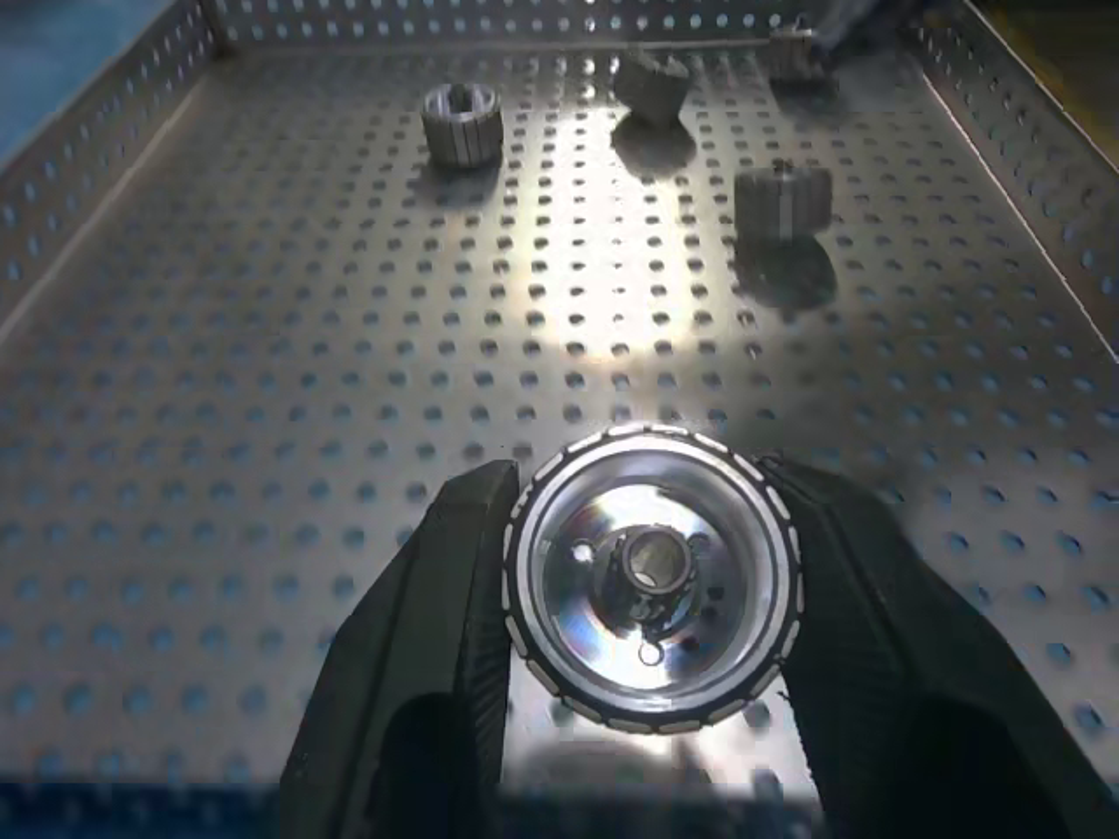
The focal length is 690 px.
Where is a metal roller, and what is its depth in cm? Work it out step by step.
Position in the image: (464, 130)
Endpoints: (459, 85), (465, 167)
Size in the image = √((465 - 459)² + (167 - 85)²) = 82 px
Real size ≈ 3.7 cm
Distance = focal length · real size / size in the image = 690 · 3.7 / 82 = 31.1 cm
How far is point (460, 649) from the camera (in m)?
0.067
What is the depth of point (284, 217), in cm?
29.5
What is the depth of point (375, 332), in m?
0.245
